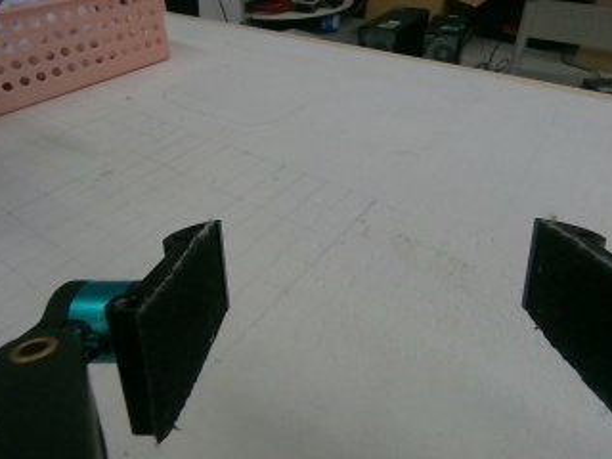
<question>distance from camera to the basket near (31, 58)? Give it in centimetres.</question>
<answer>roughly 40.9 cm</answer>
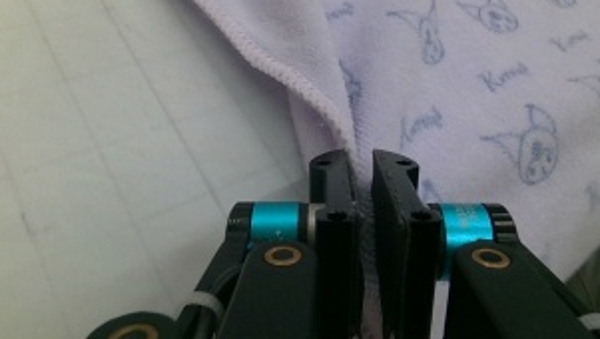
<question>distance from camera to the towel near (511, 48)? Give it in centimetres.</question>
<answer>roughly 18.2 cm</answer>
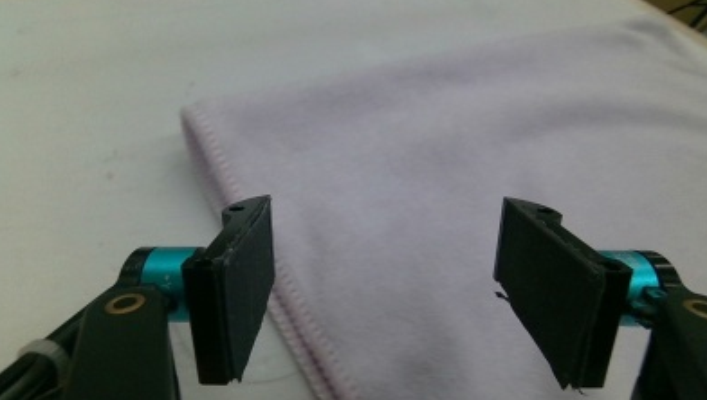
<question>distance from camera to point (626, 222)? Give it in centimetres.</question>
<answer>roughly 18.7 cm</answer>
